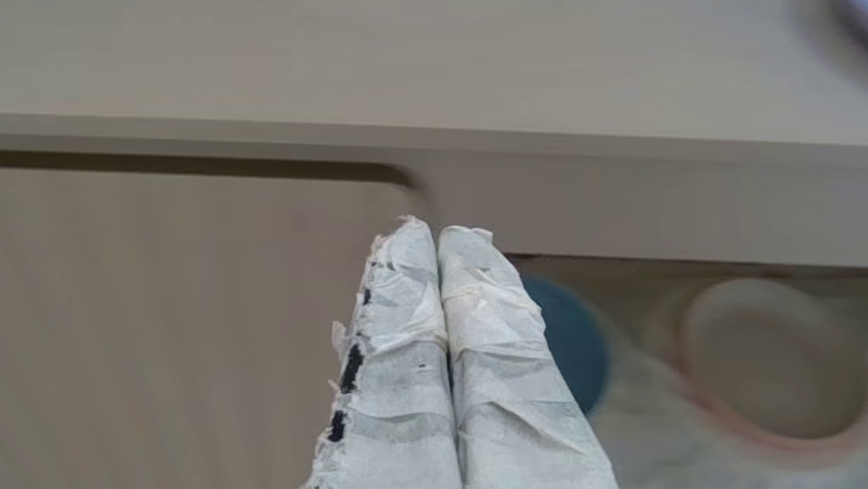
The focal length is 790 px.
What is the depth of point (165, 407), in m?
0.625
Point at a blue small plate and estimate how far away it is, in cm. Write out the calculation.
Position in the image: (576, 341)
Opposite edges: (549, 282), (600, 397)
Size in the image = √((600 - 549)² + (397 - 282)²) = 126 px
Actual size ≈ 13.9 cm
Distance = focal length × actual size / size in the image = 790 × 13.9 / 126 = 87.2 cm
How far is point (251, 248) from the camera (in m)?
0.485
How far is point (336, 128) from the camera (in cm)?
41.9
